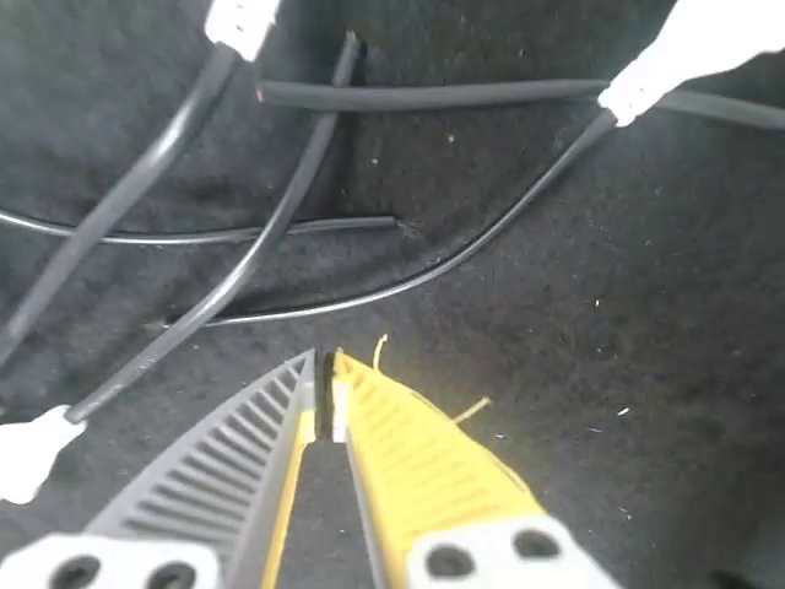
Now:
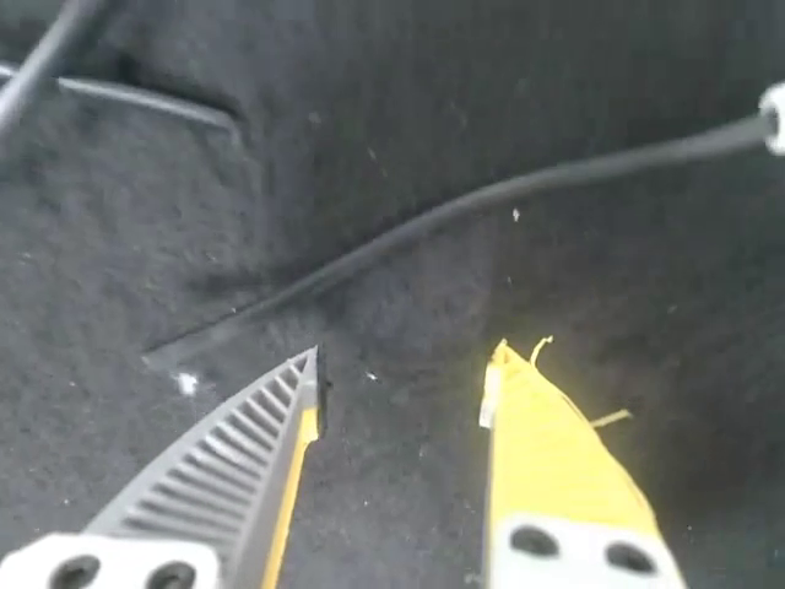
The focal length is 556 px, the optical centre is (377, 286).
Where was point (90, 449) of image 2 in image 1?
[298, 530]
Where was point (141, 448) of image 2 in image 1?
[336, 524]
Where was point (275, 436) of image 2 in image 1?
on the gripper
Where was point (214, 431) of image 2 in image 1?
on the gripper
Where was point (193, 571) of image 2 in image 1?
on the gripper
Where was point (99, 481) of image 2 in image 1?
[306, 554]
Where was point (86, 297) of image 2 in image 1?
hidden
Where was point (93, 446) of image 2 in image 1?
[300, 527]
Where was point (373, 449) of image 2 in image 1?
hidden
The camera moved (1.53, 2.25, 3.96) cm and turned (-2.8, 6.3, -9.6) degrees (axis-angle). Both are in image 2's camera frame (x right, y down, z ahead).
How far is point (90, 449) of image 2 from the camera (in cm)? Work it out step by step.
Match in image 1: (298, 530)
Lens distortion: small
With the camera's turn undone = (298, 530) rotated by (2.8, -6.3, 9.6) degrees = (199, 482)
Shift in x = 199 - 90 = 109 px
Pixels from centre = 199 - 377 = -178 px
Depth = (focal length · move right - pixels from centre · move ahead) / shift = (556 · 1.53 - (-178) · 3.96) / 109 = (850.68 - (-704.88)) / 109 = 1555.56 / 109 = 14.3 cm
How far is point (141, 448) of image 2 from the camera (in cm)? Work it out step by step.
Match in image 1: (336, 524)
Lens distortion: small
With the camera's turn undone = (336, 524) rotated by (2.8, -6.3, 9.6) degrees = (238, 481)
Shift in x = 238 - 141 = 97 px
Pixels from centre = 238 - 377 = -139 px
Depth = (focal length · move right - pixels from centre · move ahead) / shift = (556 · 1.53 - (-139) · 3.96) / 97 = (850.68 - (-550.44)) / 97 = 1401.12 / 97 = 14.4 cm
